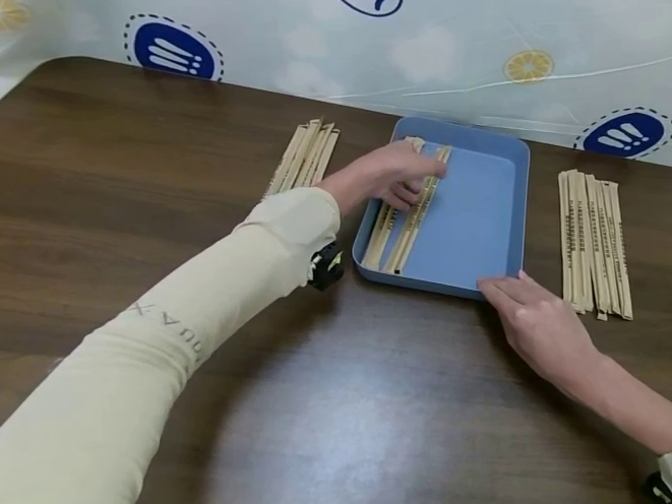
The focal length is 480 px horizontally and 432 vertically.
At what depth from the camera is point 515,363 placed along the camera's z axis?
488 mm

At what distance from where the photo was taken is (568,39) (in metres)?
0.49

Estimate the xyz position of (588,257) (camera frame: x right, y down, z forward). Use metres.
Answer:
(0.308, 0.012, 0.544)

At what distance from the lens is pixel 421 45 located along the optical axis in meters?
0.56

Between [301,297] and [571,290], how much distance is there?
304mm

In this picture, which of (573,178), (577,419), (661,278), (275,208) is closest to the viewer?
(275,208)

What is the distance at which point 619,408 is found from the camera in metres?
0.37

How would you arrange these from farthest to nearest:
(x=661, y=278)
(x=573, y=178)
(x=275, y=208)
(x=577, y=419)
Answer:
(x=573, y=178) → (x=661, y=278) → (x=577, y=419) → (x=275, y=208)

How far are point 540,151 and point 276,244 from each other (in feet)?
1.62

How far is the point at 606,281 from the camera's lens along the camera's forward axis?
52.4 cm

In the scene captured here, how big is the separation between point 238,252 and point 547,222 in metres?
0.40

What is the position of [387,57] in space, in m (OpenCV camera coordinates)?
(0.061, -0.276, 0.600)

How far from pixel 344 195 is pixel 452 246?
18.5cm

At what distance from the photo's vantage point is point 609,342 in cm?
49.1

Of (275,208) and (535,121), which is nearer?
(275,208)

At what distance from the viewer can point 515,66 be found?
21.57 inches

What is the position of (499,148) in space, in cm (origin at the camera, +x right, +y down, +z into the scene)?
(22.9, -16.5, 65.2)

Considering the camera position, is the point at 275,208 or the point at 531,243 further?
the point at 531,243

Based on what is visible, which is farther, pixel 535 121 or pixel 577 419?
pixel 535 121

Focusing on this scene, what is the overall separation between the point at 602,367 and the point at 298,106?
1.813ft

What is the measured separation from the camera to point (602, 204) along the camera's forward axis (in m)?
0.59

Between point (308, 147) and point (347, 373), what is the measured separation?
32.7cm

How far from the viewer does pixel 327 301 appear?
0.53 meters
